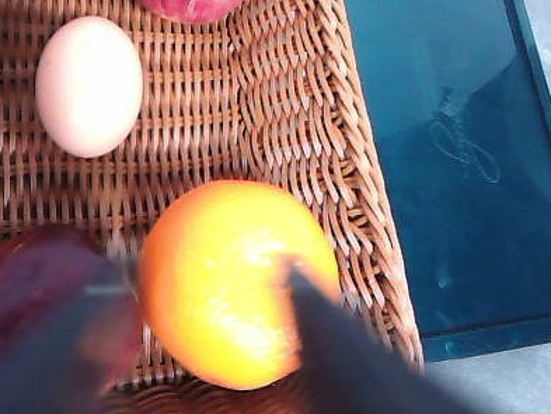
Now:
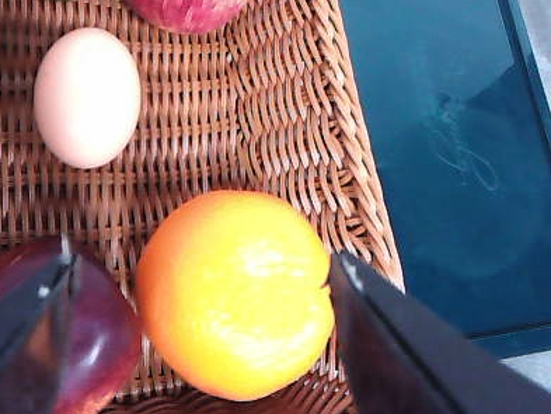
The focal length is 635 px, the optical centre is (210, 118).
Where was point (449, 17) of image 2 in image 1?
[452, 9]
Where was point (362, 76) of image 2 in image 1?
[364, 67]
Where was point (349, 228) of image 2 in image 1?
[351, 218]
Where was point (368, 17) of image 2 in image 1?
[370, 8]
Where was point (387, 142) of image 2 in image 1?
[389, 133]
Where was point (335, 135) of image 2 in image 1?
[338, 126]
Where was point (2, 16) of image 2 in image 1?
[3, 4]
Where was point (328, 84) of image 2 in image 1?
[331, 75]
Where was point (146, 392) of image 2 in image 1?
[147, 380]
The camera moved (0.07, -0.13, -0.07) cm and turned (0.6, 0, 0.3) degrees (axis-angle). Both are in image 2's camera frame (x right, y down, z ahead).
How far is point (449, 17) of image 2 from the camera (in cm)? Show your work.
In image 1: (452, 9)
Lens distortion: small
With the camera's turn undone = (452, 9) rotated by (-0.6, 0, -0.3) degrees = (451, 15)
Shift in x = 451 - 449 = 2 px, too small to triangulate
Estimated depth ~ 41.1 cm
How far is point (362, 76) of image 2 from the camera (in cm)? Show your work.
In image 1: (364, 67)
Lens distortion: small
With the camera's turn undone = (364, 67) rotated by (-0.6, 0, -0.3) degrees = (364, 73)
Shift in y = 73 - 76 = -3 px, too small to triangulate
Estimated depth ~ 36.9 cm
